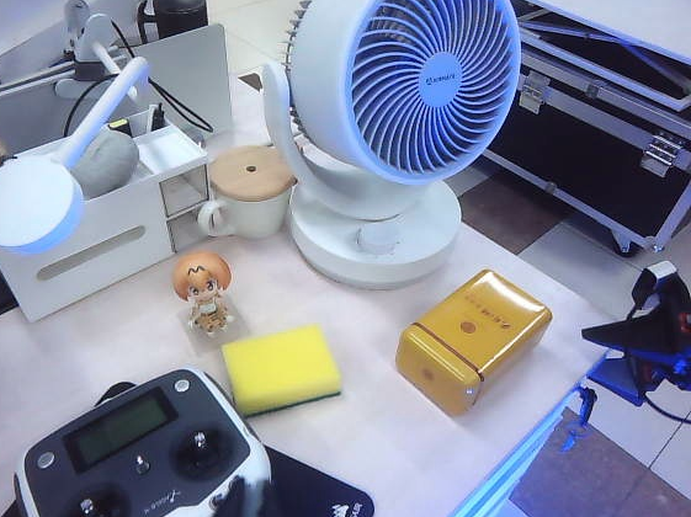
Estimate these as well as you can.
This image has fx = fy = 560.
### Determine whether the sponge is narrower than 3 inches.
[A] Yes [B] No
[B] No

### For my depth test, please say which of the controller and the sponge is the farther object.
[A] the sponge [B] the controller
[A] the sponge

